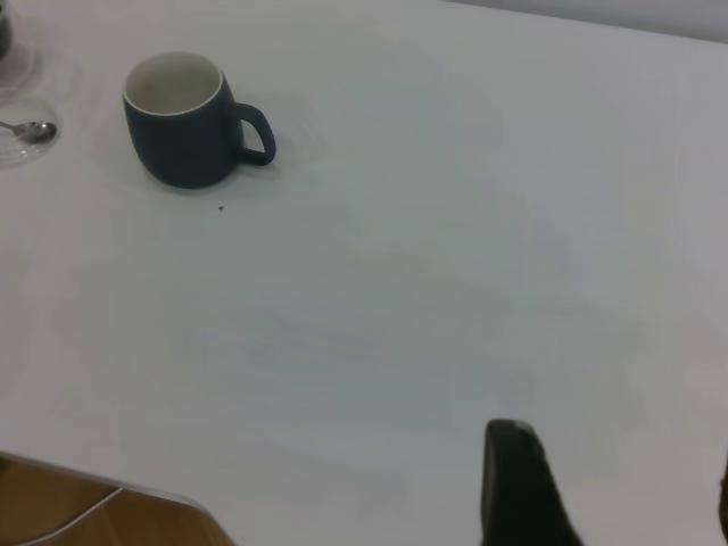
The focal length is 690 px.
### Measure the straight-line distance from point (706, 395) to point (586, 240).
A: 88 millimeters B: 146 millimeters C: 241 millimeters
B

### Please estimate how far point (532, 30) lies from point (303, 204).
A: 304 millimeters B: 196 millimeters
A

### camera distance: point (242, 191) less than point (532, 30)?
A: No B: Yes
B

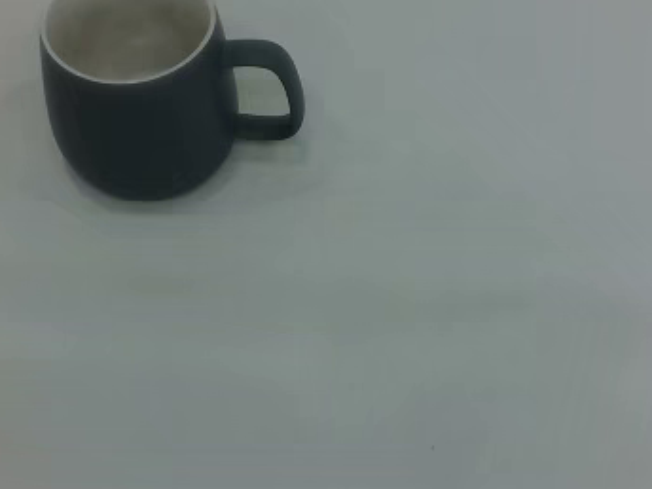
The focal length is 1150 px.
### Measure the straight-line distance from point (520, 182) to point (414, 27).
A: 54 millimeters B: 237 millimeters C: 114 millimeters
C

### Please estimate how far point (334, 124) lies from point (54, 8).
A: 267 millimeters B: 150 millimeters
B

